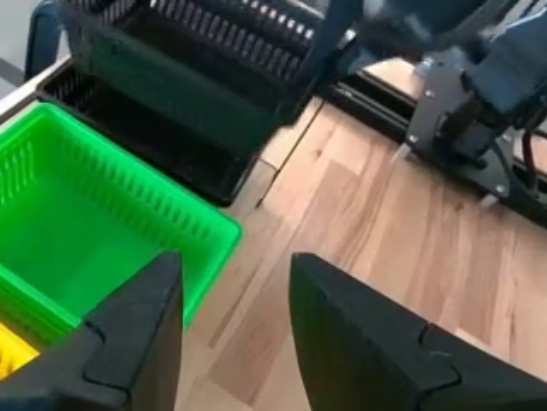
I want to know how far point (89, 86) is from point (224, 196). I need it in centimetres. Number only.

15.8

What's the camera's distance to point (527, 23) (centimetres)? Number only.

56.0

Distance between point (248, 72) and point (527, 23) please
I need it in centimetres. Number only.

27.0

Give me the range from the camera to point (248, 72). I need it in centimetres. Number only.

55.7

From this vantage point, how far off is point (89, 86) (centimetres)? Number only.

47.2

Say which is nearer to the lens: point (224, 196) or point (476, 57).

point (224, 196)

